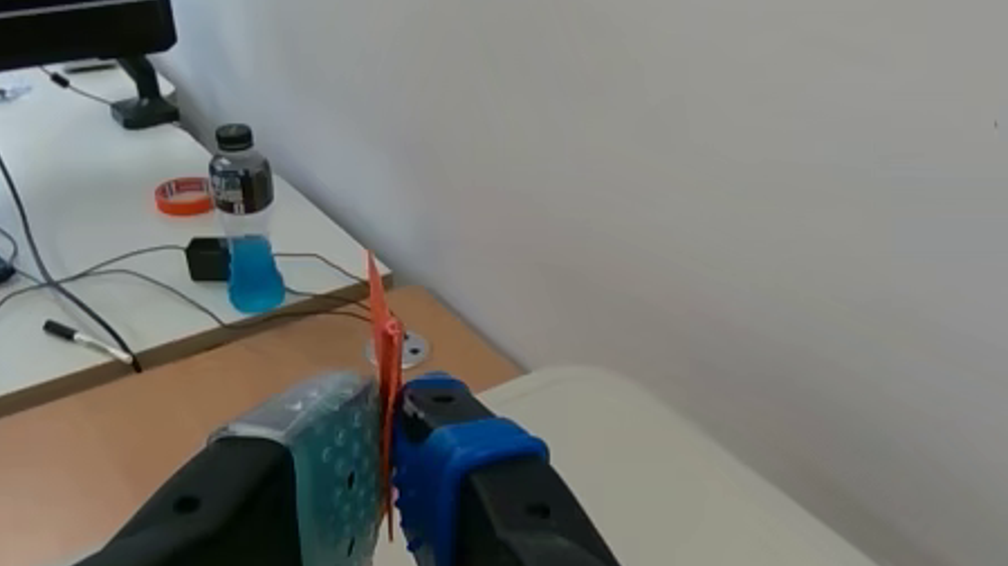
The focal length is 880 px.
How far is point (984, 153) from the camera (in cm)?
51.4
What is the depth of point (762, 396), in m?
0.725
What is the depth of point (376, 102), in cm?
108.1
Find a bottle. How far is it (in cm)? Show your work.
Position in the image: (243, 189)
Opposite edges: (231, 124), (263, 310)
Apparent size = √((263 − 231)² + (310 − 124)²) = 189 px
Physical size ≈ 22.8 cm
Depth = focal length × physical size / apparent size = 880 × 22.8 / 189 = 106.2 cm
